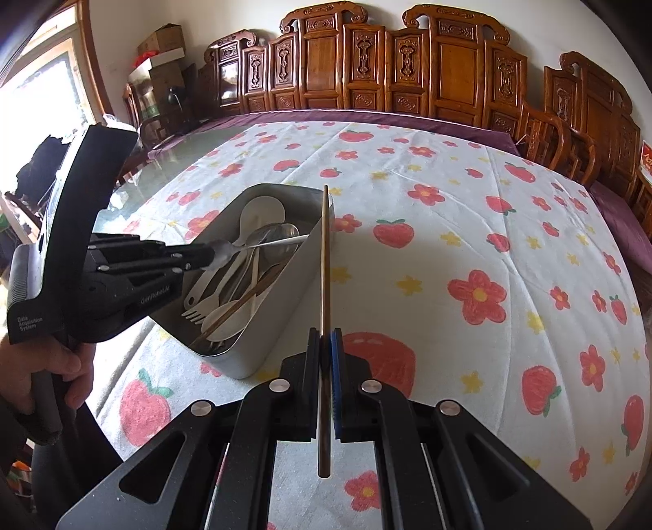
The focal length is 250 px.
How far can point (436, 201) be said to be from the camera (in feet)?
1.07

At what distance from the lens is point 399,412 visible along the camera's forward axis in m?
0.06

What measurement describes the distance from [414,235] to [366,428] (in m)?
0.26

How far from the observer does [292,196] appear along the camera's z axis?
293 millimetres

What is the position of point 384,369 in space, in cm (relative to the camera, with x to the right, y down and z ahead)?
(4.9, 7.7, 19.1)

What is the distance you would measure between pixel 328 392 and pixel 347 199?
28.9 cm

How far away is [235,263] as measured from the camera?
274mm

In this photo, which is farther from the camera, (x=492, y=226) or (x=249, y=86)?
(x=249, y=86)

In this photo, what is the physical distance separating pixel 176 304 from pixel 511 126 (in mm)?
1358

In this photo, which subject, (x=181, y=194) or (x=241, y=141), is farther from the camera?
(x=241, y=141)

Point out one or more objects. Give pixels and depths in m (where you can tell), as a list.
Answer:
- brown chopstick (325,261)
- metal spoon (261,241): 0.284 m
- grey metal tray (302,281): 0.236 m
- white cloth (469,245): 0.266 m

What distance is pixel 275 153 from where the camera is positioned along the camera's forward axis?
19.39 inches

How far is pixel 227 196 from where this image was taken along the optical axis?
15.65 inches

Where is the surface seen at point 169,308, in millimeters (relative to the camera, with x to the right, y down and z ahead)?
(-162, 34, 226)

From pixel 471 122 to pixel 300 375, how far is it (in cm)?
128.1

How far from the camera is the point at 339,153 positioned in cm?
45.5

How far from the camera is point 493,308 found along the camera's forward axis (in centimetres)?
21.0

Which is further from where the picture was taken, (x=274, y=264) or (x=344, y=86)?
(x=344, y=86)
